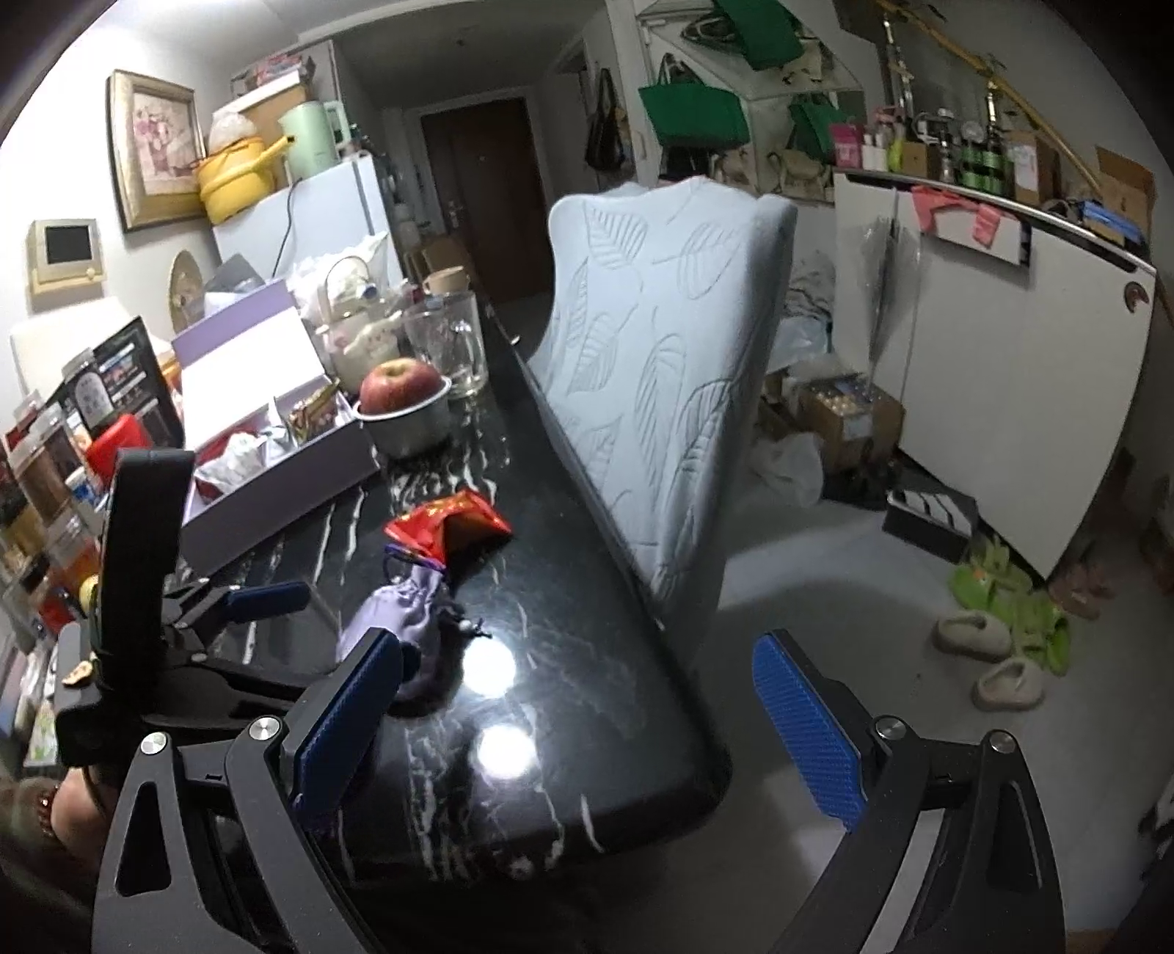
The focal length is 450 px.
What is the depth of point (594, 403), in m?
0.55
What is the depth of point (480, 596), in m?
0.26
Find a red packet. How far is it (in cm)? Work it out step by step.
Position in the image: (458, 521)
Edges: (406, 548), (493, 508)
Apparent size = sqrt((493 - 406)^2 + (548 - 508)^2) = 96 px
True size: about 6.3 cm
Distance = focal length * true size / apparent size = 450 * 6.3 / 96 = 29.5 cm
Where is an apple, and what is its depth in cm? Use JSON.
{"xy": [405, 382], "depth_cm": 36.1}
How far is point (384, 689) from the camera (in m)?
0.10
